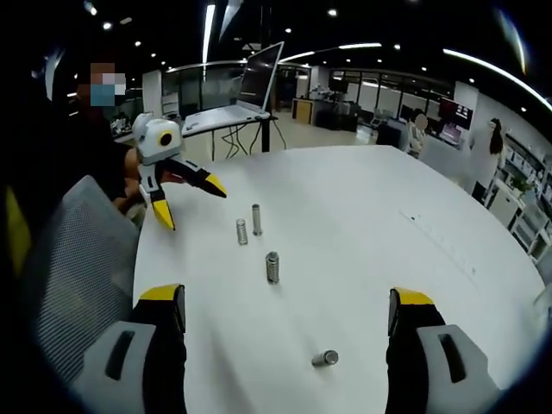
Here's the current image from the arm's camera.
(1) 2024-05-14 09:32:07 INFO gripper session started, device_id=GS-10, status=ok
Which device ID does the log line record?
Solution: The device ID is GS-10.
(2) When you look at this picture and think about how far things are from the camera, which would you say is nearer, the sprung pin at pixel (326, 357) or the surface at (356, 162)?
Solution: sprung pin at pixel (326, 357)
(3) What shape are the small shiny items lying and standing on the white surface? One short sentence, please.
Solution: They are small cylinders.
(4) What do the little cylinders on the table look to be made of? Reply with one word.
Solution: Metal
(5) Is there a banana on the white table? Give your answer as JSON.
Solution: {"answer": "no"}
(6) distance from camera to the spot at pixel (259, 76) (inches)? Digits only.
Solution: 19.1
